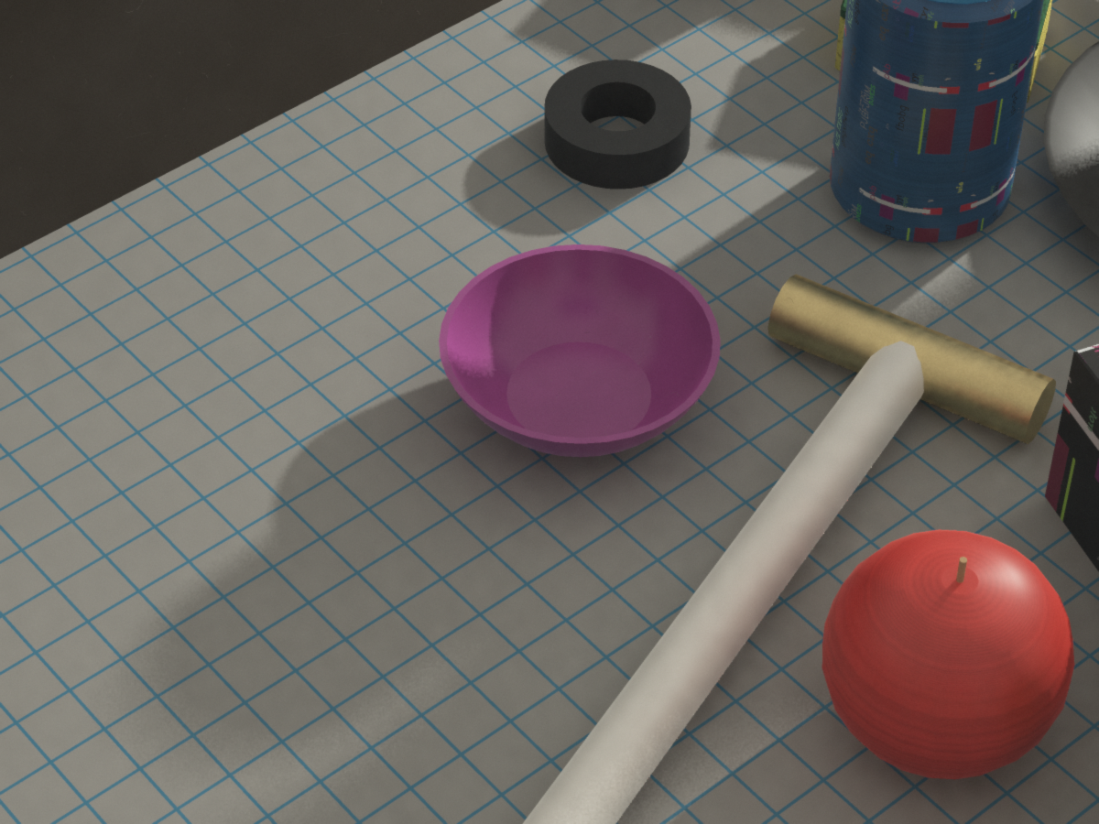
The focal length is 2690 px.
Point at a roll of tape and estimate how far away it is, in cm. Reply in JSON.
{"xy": [617, 149], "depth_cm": 111.4}
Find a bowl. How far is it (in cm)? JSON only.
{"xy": [579, 348], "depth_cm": 105.5}
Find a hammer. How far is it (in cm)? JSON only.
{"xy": [789, 523], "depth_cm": 96.5}
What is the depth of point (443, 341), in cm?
101.7
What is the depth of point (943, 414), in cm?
103.7
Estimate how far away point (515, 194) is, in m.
1.124
